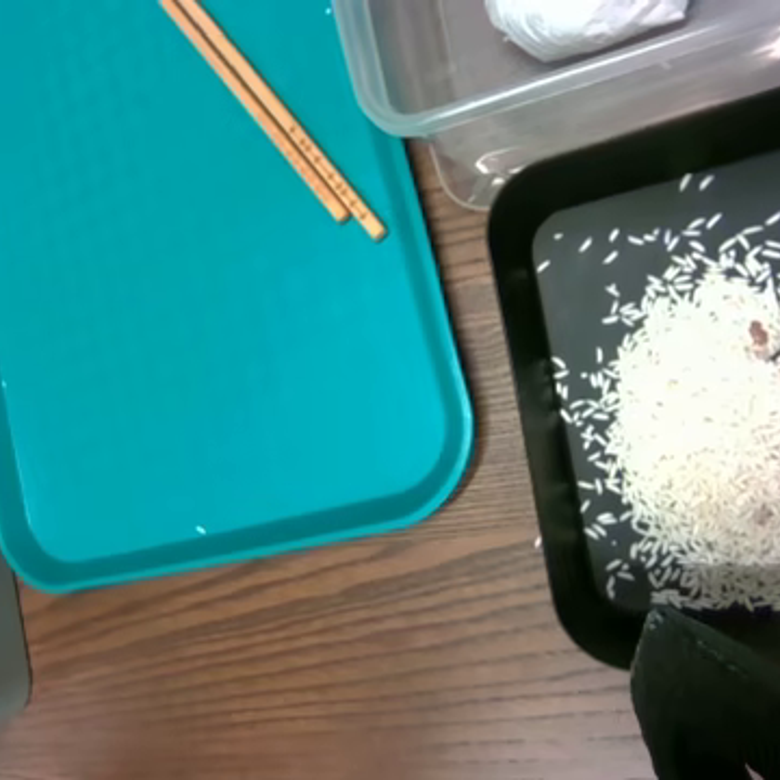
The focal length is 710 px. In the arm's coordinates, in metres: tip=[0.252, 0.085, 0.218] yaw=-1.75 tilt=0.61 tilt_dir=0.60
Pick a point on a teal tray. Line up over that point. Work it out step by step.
Teal tray: at (222, 401)
Where the gripper would land: (530, 471)
Offset right in the picture: about -0.158 m
Offset up in the picture: about 0.026 m
Picture right, in the arm's axes = (cos(yaw), sin(yaw)) = (cos(-1.75), sin(-1.75)) = (-0.178, -0.984)
Picture up, in the arm's axes = (-sin(yaw), cos(yaw)) = (0.984, -0.178)
Move = offset right * picture right + offset up * picture up = -0.158 * (-0.178, -0.984) + 0.026 * (0.984, -0.178) = (0.054, 0.151) m
Target = tip + move = (0.252, 0.085) + (0.054, 0.151) = (0.306, 0.236) m
Distance to move = sqrt(0.054^2 + 0.151^2) = 0.160 m
Lined up already (within 0.02 m)? 0.160 >= 0.02, so no
